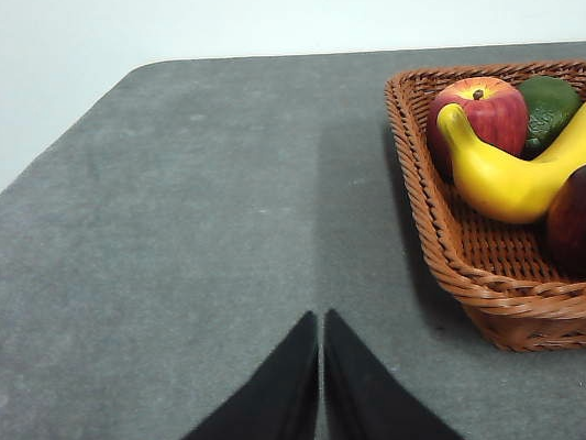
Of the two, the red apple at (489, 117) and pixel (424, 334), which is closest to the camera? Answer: pixel (424, 334)
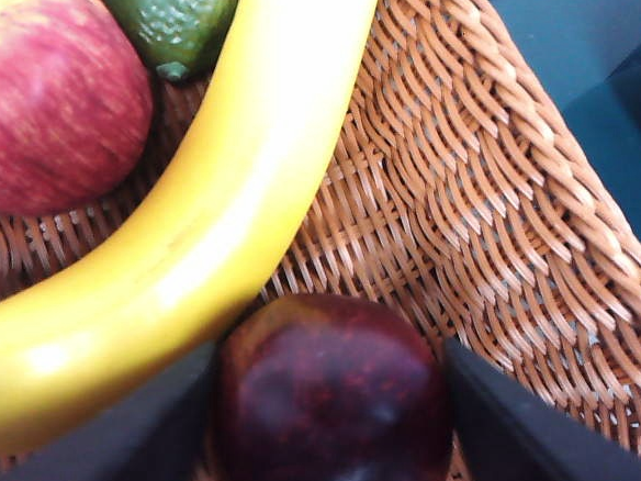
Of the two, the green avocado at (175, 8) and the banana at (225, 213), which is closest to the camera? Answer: the banana
